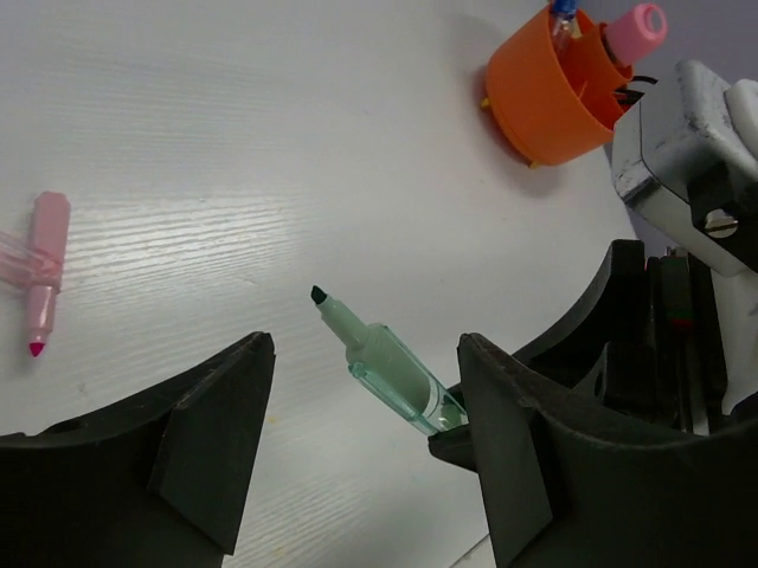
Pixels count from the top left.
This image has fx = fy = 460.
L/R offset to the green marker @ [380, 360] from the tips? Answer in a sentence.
It's 5 millimetres right.
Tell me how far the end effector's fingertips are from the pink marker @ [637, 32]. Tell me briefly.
Close to 422 millimetres.
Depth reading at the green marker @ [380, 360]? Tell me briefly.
Approximately 190 millimetres.
